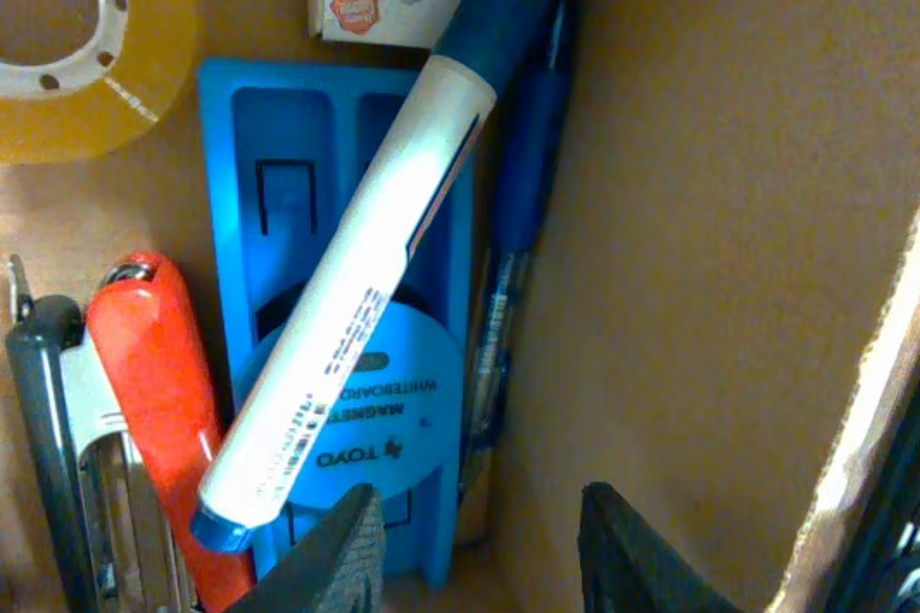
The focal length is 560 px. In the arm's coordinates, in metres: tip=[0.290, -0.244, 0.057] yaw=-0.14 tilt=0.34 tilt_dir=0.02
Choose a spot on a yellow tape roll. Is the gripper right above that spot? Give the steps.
Yellow tape roll: at (38, 78)
Going straight down, the gripper lands at: (425, 391)
Gap right in the image ≈ -0.064 m
Gap up in the image ≈ 0.067 m
Image right, in the arm's axes = (cos(yaw), sin(yaw)) = (cos(-0.14), sin(-0.14)) = (0.990, -0.140)
Image up, in the arm's axes = (-sin(yaw), cos(yaw)) = (0.140, 0.990)
Move = gap right * image right + gap up * image up = -0.064 * (0.990, -0.140) + 0.067 * (0.140, 0.990) = (-0.054, 0.075) m
New position = tip + move = (0.290, -0.244) + (-0.054, 0.075) = (0.236, -0.169) m
Distance to move = sqrt((-0.054)^2 + 0.075^2) = 0.092 m
Lined up (within 0.02 m)? 0.092 >= 0.02, so no
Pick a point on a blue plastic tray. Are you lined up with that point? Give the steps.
Blue plastic tray: at (263, 190)
Going straight down, the gripper lands at: (425, 391)
Gap right in the image ≈ -0.030 m
Gap up in the image ≈ 0.046 m
Image right, in the arm's axes = (cos(yaw), sin(yaw)) = (cos(-0.14), sin(-0.14)) = (0.990, -0.140)
Image up, in the arm's axes = (-sin(yaw), cos(yaw)) = (0.140, 0.990)
Move = gap right * image right + gap up * image up = -0.030 * (0.990, -0.140) + 0.046 * (0.140, 0.990) = (-0.023, 0.050) m
New position = tip + move = (0.290, -0.244) + (-0.023, 0.050) = (0.267, -0.194) m
Distance to move = sqrt((-0.023)^2 + 0.050^2) = 0.055 m
Lined up (within 0.02 m)? 0.055 >= 0.02, so no
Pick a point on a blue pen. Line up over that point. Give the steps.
Blue pen: at (529, 156)
Going straight down, the gripper lands at: (425, 391)
Gap right in the image ≈ 0.028 m
Gap up in the image ≈ 0.051 m
Image right, in the arm's axes = (cos(yaw), sin(yaw)) = (cos(-0.14), sin(-0.14)) = (0.990, -0.140)
Image up, in the arm's axes = (-sin(yaw), cos(yaw)) = (0.140, 0.990)
Move = gap right * image right + gap up * image up = 0.028 * (0.990, -0.140) + 0.051 * (0.140, 0.990) = (0.035, 0.047) m
New position = tip + move = (0.290, -0.244) + (0.035, 0.047) = (0.325, -0.197) m
Distance to move = sqrt(0.035^2 + 0.047^2) = 0.059 m
Lined up before moving (within 0.02 m)? 0.059 >= 0.02, so no
